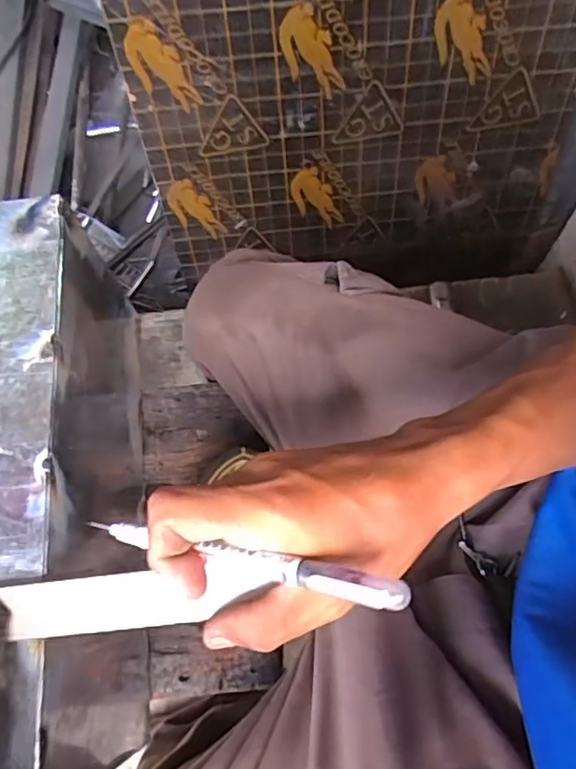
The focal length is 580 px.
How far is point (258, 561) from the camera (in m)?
0.254
